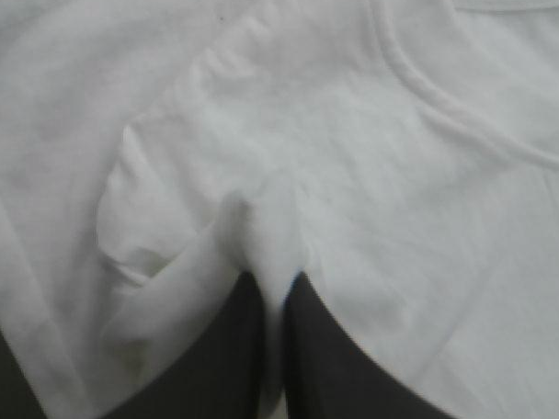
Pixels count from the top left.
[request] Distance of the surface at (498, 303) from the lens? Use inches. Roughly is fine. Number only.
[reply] 6
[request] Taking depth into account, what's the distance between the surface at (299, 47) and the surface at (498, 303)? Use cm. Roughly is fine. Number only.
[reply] 11
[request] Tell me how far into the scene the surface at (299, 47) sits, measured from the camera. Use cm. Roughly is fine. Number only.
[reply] 14
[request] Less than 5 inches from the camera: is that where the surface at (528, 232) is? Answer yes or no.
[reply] no
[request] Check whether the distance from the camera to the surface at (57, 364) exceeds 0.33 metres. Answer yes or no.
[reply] no
